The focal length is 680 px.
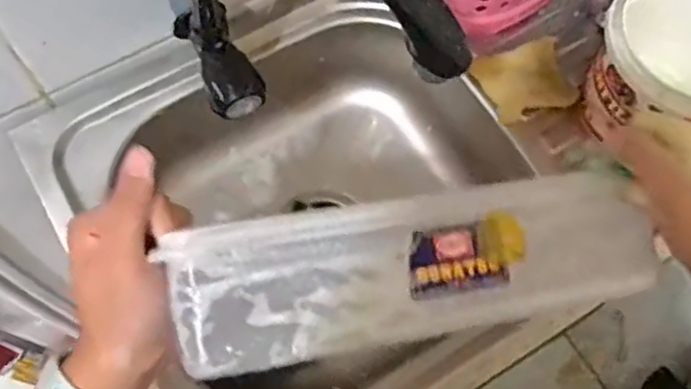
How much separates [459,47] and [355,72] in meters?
0.355

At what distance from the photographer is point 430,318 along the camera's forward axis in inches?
13.37

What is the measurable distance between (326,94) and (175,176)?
0.180 m

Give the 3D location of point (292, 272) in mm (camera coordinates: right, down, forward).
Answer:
(-26, 37, 323)

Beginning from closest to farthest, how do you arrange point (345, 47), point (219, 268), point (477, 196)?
point (219, 268) → point (477, 196) → point (345, 47)

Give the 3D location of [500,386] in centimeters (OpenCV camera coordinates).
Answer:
(27.4, 33.9, 123.2)

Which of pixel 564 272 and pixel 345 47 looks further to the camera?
pixel 345 47

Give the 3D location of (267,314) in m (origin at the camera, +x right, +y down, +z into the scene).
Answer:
(-0.037, 0.056, 0.318)

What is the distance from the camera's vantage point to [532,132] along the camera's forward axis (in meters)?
0.633

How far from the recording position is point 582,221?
14.51 inches

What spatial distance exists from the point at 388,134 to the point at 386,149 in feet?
0.058

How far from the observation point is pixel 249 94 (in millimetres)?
515

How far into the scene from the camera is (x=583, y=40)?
0.660 metres

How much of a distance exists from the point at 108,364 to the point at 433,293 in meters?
0.165

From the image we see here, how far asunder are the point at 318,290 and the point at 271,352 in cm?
3.6

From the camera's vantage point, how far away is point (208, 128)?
2.282ft

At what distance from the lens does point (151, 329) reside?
33.6 centimetres

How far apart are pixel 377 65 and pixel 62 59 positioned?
12.03 inches

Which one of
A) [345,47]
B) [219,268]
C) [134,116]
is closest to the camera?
[219,268]

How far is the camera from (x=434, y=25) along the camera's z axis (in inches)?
13.51

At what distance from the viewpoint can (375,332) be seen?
12.94 inches

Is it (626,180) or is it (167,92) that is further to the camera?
(167,92)

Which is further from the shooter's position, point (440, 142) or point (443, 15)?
point (440, 142)
